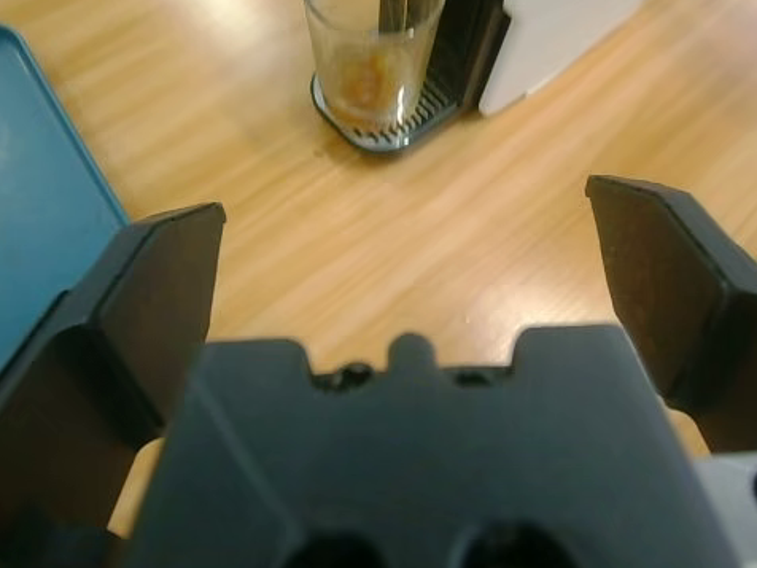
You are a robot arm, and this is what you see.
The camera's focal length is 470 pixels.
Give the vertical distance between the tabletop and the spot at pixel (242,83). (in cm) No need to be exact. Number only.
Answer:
0
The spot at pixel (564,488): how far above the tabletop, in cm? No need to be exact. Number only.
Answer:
24
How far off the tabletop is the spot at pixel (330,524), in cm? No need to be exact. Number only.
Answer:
24
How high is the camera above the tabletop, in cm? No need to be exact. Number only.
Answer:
28
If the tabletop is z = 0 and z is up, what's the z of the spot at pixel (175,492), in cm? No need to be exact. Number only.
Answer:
23
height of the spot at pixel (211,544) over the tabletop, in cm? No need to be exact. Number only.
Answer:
23
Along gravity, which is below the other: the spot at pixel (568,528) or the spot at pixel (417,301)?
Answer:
spot at pixel (417,301)
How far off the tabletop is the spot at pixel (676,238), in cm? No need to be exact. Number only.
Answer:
21
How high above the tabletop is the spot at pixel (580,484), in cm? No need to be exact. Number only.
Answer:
24
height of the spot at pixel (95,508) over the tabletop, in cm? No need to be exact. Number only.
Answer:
19
